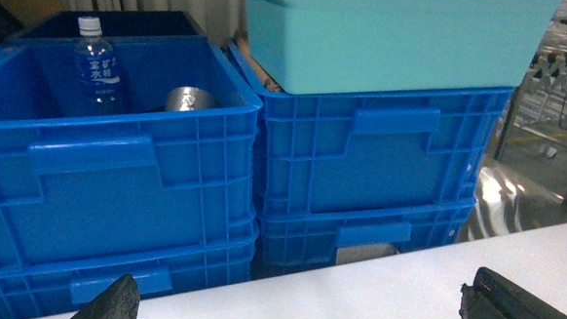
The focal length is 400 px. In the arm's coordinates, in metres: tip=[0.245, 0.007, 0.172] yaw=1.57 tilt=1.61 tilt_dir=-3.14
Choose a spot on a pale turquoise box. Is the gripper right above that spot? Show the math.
Pale turquoise box: pixel (396, 30)
Going straight down, the gripper lands: below the image
Offset right in the image ≈ 0.123 m
Offset up in the image ≈ 0.361 m
Image right, in the arm's axes = (cos(yaw), sin(yaw)) = (cos(1.57), sin(1.57)) = (0.001, 1.000)
Image up, in the arm's axes = (-sin(yaw), cos(yaw)) = (-1.000, 0.001)
Move = offset right × image right + offset up × image up = 0.123 × (0.001, 1.000) + 0.361 × (-1.000, 0.001) = (-0.361, 0.123) m
New position = tip + move = (0.245, 0.007) + (-0.361, 0.123) = (-0.116, 0.130) m
Length of the move = √((-0.361)² + 0.123²) = 0.381 m
Lined up (within 0.02 m)? 0.381 ≥ 0.02, so no
